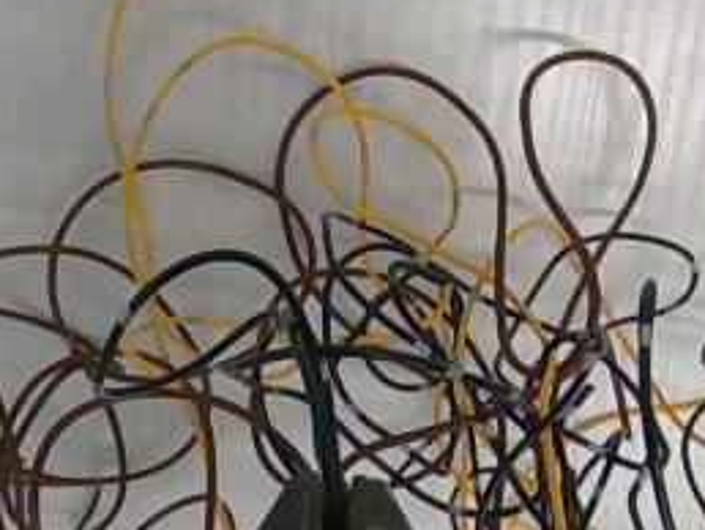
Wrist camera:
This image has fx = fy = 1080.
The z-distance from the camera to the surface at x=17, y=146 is 23.9 centimeters.
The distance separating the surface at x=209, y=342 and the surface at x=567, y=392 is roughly 8.5 centimeters.
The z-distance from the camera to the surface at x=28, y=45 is 23.3 centimeters.
